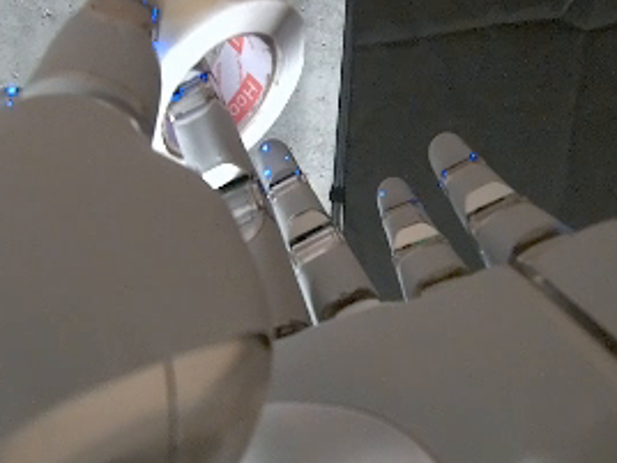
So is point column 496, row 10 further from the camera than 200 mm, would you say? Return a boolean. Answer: True
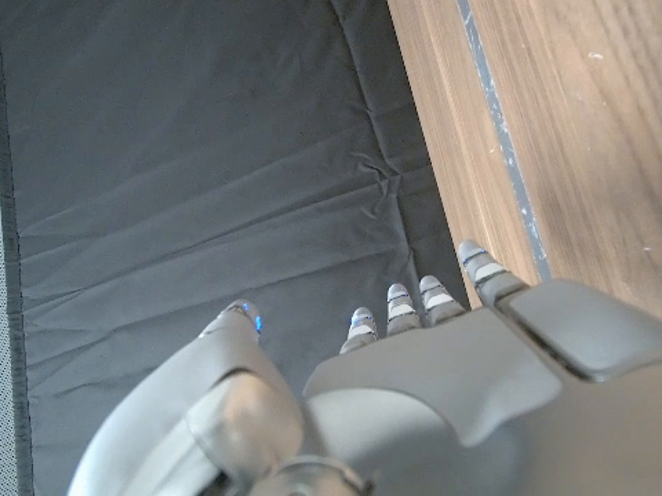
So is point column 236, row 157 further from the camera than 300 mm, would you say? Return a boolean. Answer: True
